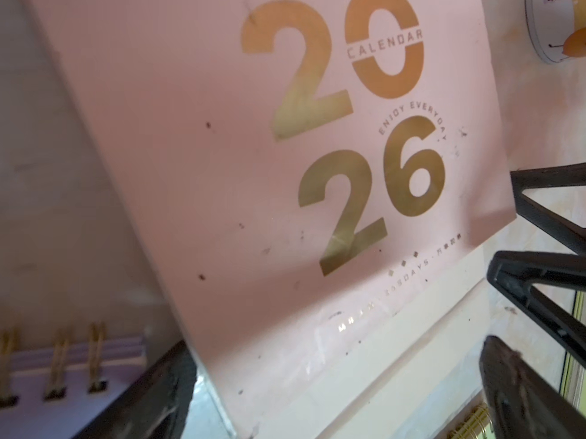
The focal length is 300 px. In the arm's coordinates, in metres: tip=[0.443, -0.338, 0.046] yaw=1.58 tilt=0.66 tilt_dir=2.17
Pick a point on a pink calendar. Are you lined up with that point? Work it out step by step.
Pink calendar: pixel (272, 56)
Going straight down, the gripper lands at: (319, 335)
Gap right in the image ≈ -0.016 m
Gap up in the image ≈ 0.083 m
Image right, in the arm's axes = (cos(yaw), sin(yaw)) = (cos(1.58), sin(1.58)) = (-0.009, 1.000)
Image up, in the arm's axes = (-sin(yaw), cos(yaw)) = (-1.000, -0.009)
Move = gap right × image right + gap up × image up = -0.016 × (-0.009, 1.000) + 0.083 × (-1.000, -0.009) = (-0.083, -0.017) m
Goal = tip + move = (0.443, -0.338) + (-0.083, -0.017) = (0.360, -0.355) m
Distance to move = √((-0.083)² + (-0.017)²) = 0.085 m
Lined up (within 0.02 m)? 0.085 ≥ 0.02, so no
